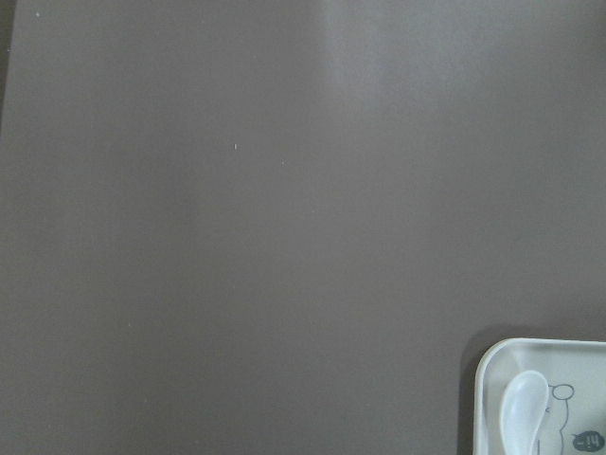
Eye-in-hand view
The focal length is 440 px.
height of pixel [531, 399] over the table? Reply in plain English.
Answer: Pixel [531, 399] is 19 millimeters above the table.
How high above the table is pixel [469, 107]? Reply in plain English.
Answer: Measured up from the table, pixel [469, 107] is at 0 millimeters.
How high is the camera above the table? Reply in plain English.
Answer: The lens's height over the table is 314 millimeters.
